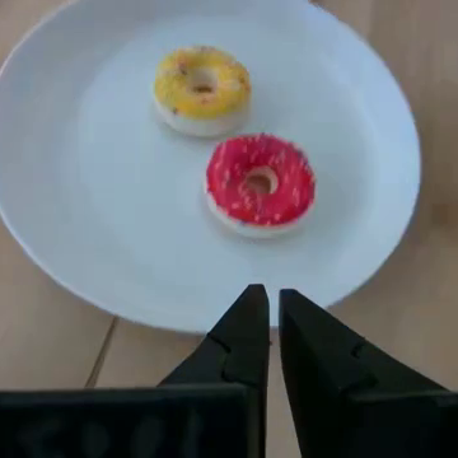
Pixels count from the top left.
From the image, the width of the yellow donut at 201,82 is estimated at 4.5cm.
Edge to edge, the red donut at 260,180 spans 4.8cm.
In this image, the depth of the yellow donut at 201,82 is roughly 20.4cm.
